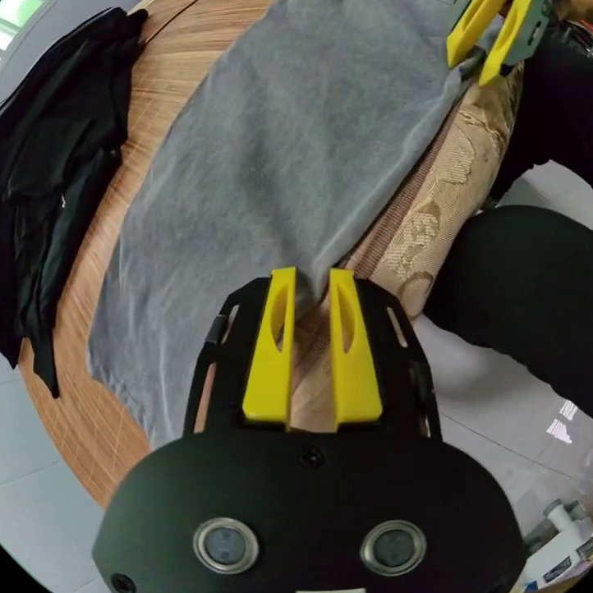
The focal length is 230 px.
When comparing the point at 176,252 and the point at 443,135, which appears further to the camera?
the point at 176,252

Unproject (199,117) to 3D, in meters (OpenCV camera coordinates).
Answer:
(-0.171, -0.299, 0.304)

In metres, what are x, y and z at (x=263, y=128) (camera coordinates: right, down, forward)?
(-0.052, -0.240, 0.279)

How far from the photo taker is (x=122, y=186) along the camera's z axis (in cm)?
38.3

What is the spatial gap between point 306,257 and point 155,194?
283 mm

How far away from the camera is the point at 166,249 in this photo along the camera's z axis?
0.32 metres

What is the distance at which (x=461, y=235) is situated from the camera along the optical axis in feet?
0.84

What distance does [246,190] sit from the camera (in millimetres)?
285

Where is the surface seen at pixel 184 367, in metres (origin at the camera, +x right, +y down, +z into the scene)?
(-0.171, 0.110, 0.326)

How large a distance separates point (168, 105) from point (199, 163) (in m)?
0.25

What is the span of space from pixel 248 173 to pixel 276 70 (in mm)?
207

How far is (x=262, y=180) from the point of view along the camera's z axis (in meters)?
0.28

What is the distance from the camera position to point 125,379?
1.210 feet

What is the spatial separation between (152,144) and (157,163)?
0.11 m

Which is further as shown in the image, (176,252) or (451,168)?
(176,252)

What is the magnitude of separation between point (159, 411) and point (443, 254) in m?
0.51

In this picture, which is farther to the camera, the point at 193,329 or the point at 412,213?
the point at 193,329

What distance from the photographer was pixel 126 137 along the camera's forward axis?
38.8 cm

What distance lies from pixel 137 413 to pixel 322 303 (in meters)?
0.42

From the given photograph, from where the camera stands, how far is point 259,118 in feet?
0.92

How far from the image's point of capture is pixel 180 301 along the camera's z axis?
0.32m
